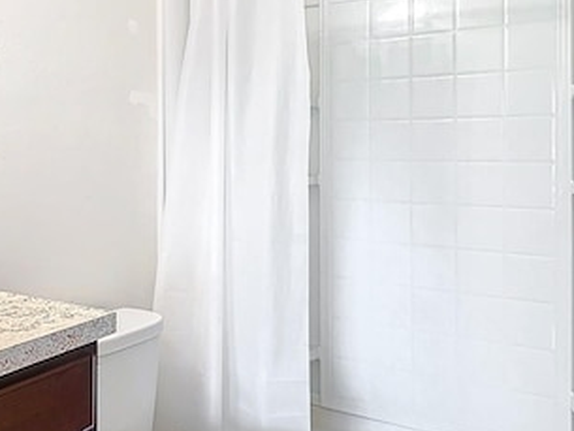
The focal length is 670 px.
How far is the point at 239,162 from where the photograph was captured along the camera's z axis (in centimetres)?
213

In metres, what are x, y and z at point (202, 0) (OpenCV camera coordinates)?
(-0.28, -0.70, 2.12)

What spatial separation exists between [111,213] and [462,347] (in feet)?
4.59

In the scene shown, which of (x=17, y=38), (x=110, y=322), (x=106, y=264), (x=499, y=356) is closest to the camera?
(x=110, y=322)

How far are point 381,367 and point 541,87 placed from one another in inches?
48.1

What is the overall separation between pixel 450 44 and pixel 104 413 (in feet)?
5.82

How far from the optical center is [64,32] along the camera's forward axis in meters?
1.83

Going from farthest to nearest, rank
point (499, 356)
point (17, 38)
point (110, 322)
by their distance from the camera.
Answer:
point (499, 356) → point (17, 38) → point (110, 322)

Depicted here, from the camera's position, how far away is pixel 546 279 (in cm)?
250

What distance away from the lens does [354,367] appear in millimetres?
2851

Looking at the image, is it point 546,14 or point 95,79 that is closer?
point 95,79

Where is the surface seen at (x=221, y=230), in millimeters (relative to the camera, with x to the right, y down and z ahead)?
(-216, 44, 2154)

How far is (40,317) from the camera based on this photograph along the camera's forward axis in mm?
1210

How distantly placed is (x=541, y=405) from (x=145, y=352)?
4.78 ft

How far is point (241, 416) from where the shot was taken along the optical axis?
7.26ft

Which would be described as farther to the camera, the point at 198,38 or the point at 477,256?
the point at 477,256

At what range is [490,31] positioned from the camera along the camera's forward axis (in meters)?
2.48

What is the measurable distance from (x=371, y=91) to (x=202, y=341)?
1.20 metres

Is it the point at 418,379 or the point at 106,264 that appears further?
the point at 418,379

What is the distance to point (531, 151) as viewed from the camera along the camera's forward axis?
97.3 inches

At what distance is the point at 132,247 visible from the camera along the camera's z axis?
2182 mm

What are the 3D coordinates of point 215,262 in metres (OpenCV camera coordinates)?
(-0.23, 0.15, 2.16)

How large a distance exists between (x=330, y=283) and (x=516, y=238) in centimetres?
75
